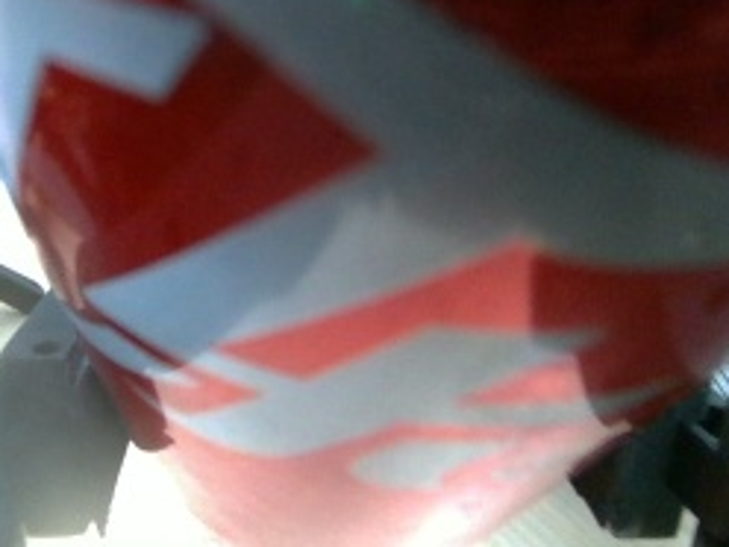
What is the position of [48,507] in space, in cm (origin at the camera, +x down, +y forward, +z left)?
(2.9, 7.5, 3.9)

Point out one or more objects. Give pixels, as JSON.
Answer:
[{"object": "can", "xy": [410, 227]}]

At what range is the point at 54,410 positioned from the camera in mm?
72

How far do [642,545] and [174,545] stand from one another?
20.6 cm

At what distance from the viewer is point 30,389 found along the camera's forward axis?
72 millimetres

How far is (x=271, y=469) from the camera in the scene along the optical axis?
0.068 meters

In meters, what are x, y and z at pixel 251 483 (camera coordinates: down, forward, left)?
(0.024, 0.073, 0.013)

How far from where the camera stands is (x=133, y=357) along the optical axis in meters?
0.058

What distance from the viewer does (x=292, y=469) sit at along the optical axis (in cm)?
6.7

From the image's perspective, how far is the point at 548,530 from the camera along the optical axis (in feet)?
0.991

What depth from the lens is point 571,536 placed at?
11.82 inches

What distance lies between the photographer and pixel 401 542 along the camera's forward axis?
8.5cm
